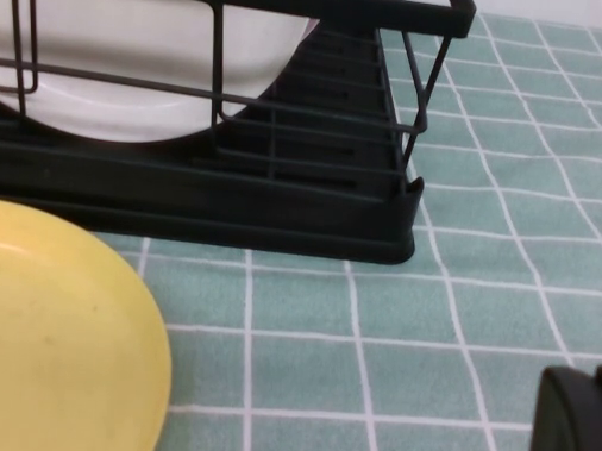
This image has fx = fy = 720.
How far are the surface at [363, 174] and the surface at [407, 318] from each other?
3.2 inches
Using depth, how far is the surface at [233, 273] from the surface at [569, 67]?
12.8 inches
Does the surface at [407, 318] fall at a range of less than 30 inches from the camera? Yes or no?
yes
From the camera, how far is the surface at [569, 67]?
20.3 inches
